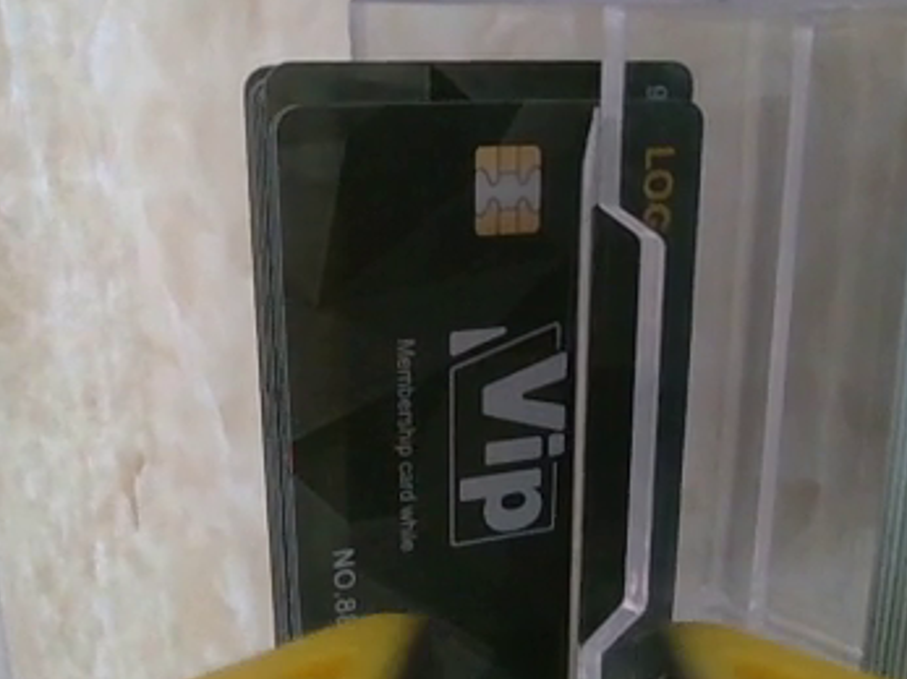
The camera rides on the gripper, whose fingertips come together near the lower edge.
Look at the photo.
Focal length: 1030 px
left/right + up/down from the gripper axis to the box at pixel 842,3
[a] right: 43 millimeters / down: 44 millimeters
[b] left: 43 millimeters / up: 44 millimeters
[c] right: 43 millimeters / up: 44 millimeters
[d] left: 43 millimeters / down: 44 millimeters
c
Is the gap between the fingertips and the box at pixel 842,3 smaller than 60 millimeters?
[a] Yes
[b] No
b
